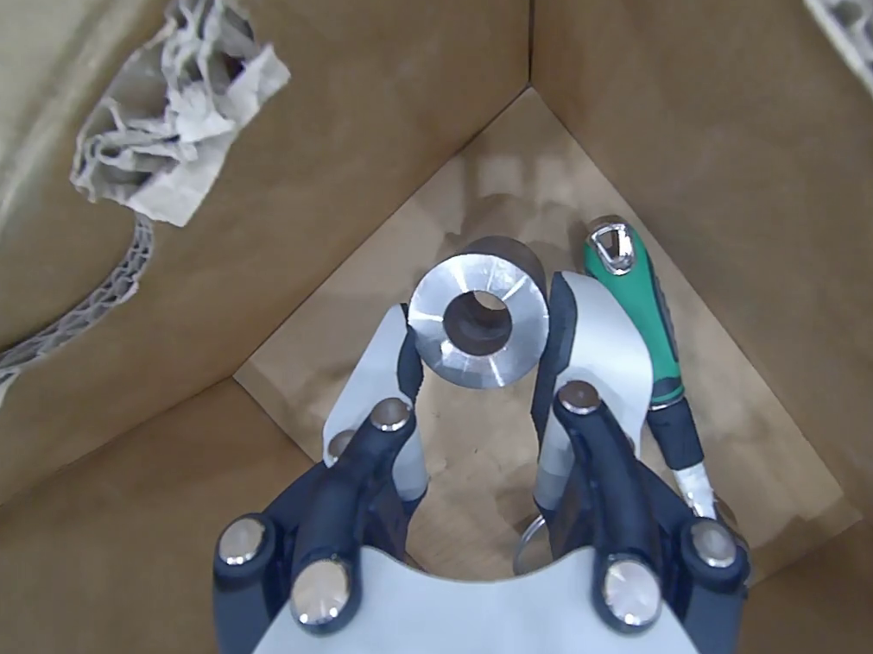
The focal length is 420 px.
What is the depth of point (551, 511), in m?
0.089
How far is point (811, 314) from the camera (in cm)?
10.6
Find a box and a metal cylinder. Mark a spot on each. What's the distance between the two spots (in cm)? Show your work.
Box: pixel (690, 92), depth ≈ 8.4 cm
Metal cylinder: pixel (509, 362), depth ≈ 11.1 cm
Gap in the image plane ≈ 7.1 cm
Depth gap = 11.1 − 8.4 = 2.7 cm
Distance = √(gap in the image plane² + depth gap²) = √(7.1² + 2.7²) = 7.6 cm
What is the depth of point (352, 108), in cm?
9.6
